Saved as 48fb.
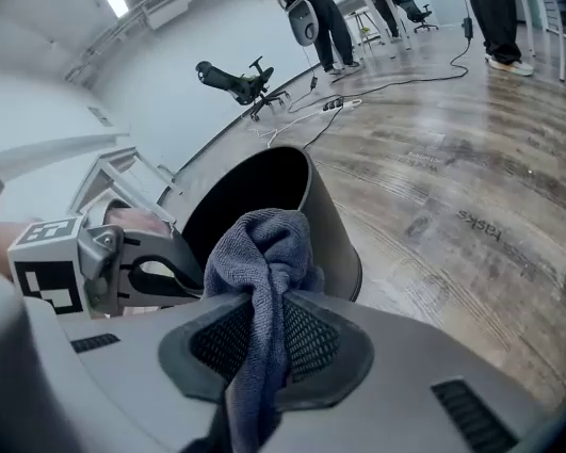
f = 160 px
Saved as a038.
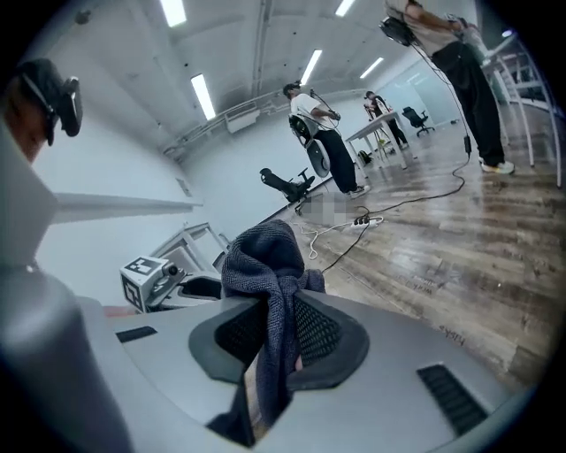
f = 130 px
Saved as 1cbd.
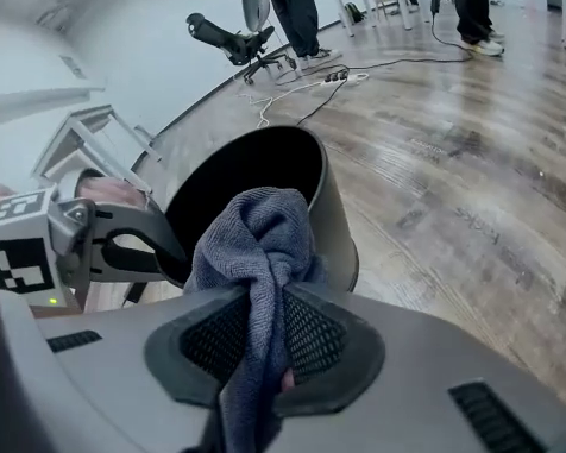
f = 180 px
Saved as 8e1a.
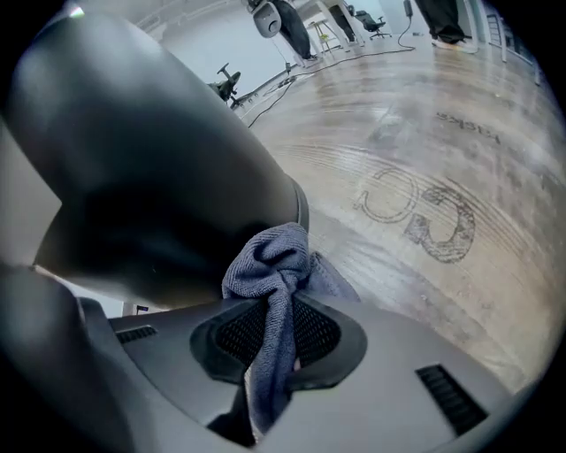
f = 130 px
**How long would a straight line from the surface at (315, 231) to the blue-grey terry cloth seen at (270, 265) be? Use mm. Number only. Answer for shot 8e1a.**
60

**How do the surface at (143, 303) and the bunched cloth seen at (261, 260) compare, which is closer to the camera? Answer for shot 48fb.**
bunched cloth seen at (261, 260)

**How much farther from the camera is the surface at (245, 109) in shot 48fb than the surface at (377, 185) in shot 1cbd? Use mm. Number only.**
2388

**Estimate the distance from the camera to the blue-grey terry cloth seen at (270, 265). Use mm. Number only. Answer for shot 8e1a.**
98

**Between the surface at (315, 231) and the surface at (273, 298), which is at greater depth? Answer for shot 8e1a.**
surface at (315, 231)

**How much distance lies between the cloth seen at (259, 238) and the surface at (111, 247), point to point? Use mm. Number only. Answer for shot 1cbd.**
177

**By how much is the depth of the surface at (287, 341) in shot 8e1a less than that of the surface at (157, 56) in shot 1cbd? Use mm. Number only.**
1624

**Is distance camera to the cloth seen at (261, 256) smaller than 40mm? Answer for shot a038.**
no

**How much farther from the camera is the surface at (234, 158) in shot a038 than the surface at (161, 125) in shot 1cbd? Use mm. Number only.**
779

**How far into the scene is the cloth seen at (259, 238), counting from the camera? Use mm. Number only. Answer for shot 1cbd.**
107

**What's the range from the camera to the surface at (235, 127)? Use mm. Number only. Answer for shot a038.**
2862

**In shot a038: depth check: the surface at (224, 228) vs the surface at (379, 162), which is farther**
surface at (224, 228)

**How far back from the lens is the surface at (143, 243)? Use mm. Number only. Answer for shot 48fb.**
126

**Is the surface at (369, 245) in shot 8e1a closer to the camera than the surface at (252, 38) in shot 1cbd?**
yes

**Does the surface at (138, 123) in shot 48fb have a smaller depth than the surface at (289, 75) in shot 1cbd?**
no

